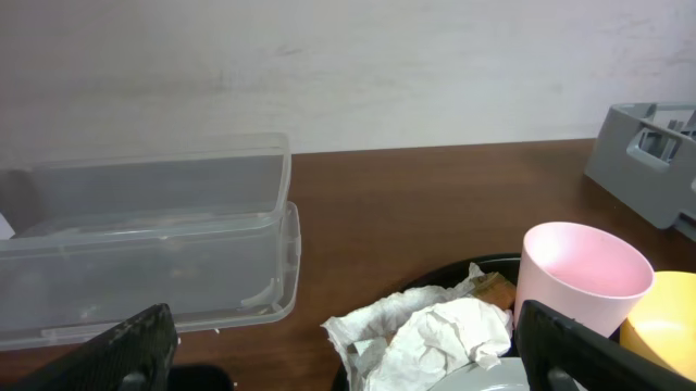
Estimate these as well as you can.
**Would you say the yellow bowl near (658, 327) is less than 9 inches from the gripper's fingertips?**
No

**What distance is the pink cup near (585, 273) from the robot's fingertips? Roughly is fine.**
10 inches

